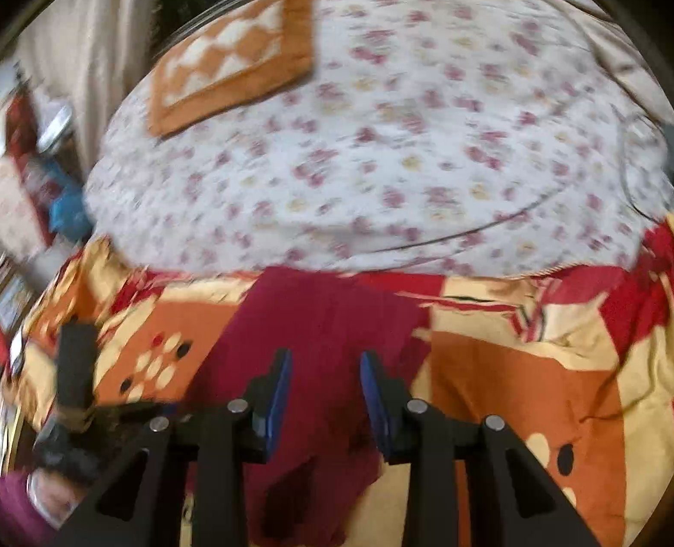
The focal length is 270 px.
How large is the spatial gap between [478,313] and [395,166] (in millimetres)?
222

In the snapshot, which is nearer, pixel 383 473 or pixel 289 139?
pixel 383 473

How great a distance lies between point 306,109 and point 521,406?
0.475m

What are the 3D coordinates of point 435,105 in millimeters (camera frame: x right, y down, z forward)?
(143, -240, 302)

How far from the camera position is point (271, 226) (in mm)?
396

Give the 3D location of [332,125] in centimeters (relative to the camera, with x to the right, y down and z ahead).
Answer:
(-0.5, -22.8, 35.9)

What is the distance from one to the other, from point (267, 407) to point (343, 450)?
0.146m

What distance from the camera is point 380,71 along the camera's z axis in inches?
11.70

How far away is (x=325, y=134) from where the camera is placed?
0.368 metres

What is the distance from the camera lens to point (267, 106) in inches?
14.42

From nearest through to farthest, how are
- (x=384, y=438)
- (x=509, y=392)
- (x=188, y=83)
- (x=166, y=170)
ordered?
(x=384, y=438) → (x=509, y=392) → (x=188, y=83) → (x=166, y=170)

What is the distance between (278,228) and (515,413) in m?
0.388

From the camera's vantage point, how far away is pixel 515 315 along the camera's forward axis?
0.264 m

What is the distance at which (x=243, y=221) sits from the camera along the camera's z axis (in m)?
0.413

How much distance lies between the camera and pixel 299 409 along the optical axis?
20.4cm

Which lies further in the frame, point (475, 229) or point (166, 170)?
point (166, 170)

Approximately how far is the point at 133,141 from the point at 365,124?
1.894ft

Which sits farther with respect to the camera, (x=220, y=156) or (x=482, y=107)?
(x=220, y=156)

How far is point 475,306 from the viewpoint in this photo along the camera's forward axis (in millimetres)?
299

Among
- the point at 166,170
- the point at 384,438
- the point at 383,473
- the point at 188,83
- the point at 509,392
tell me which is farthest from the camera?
the point at 166,170

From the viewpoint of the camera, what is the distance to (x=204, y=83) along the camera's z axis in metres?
0.348

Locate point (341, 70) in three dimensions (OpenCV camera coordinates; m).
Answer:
(0.012, -0.306, 0.310)

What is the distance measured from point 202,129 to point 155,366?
1.410 feet
